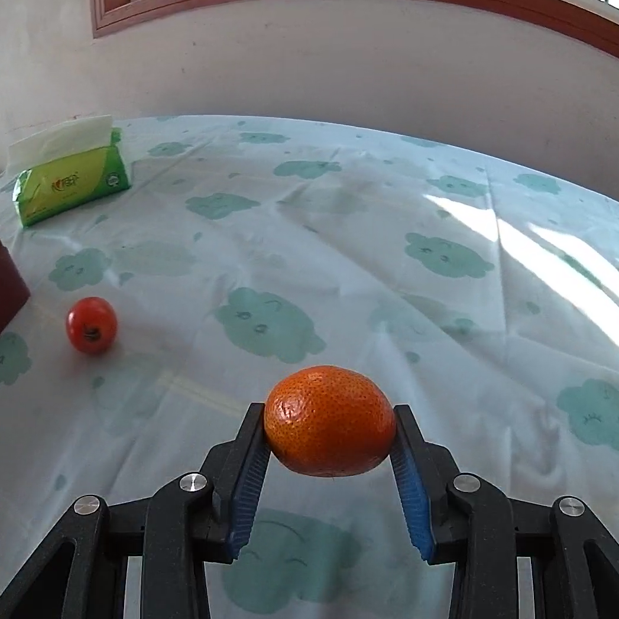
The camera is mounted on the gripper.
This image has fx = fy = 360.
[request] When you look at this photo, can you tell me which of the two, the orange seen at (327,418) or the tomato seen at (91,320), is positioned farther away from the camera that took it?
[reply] tomato
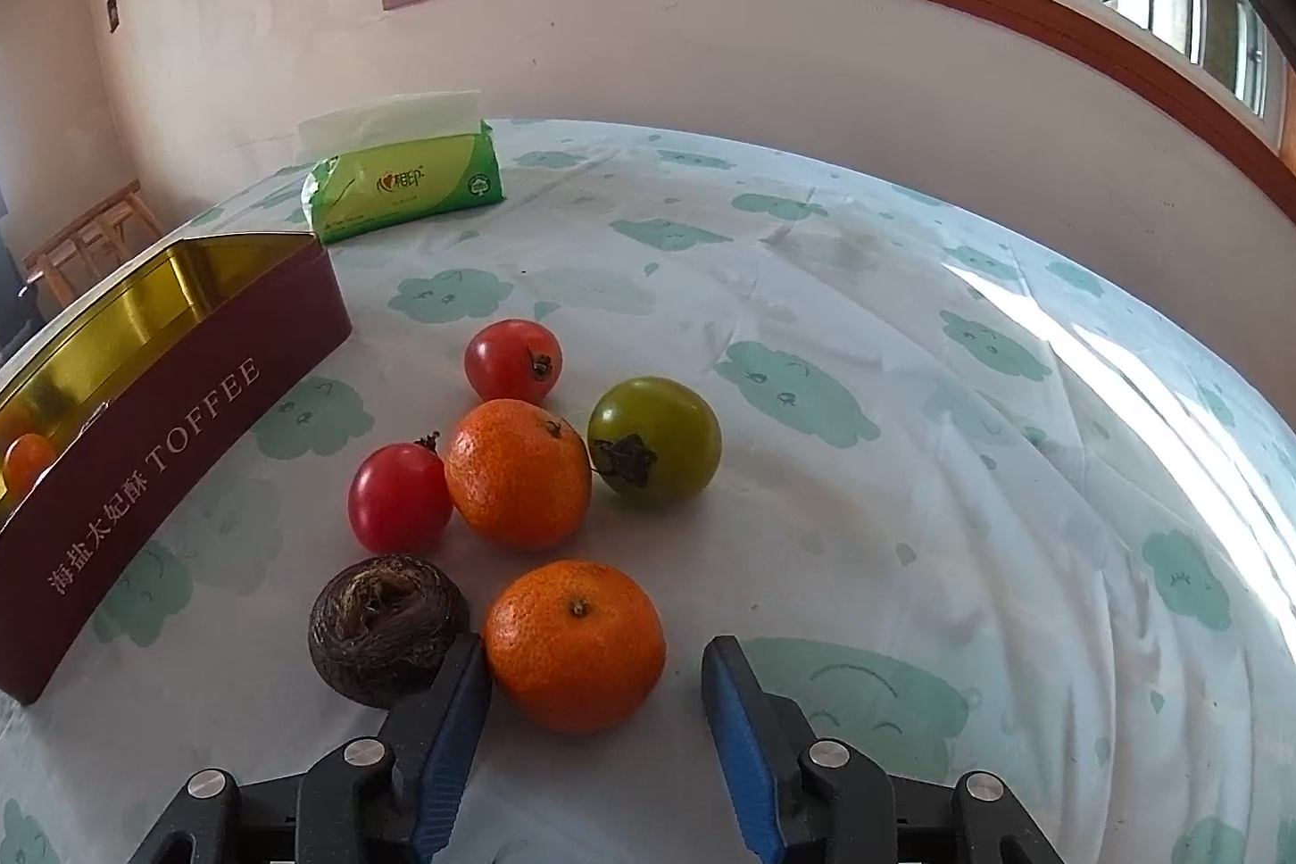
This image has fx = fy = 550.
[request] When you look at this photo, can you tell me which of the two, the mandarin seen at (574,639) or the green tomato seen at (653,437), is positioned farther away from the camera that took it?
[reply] green tomato
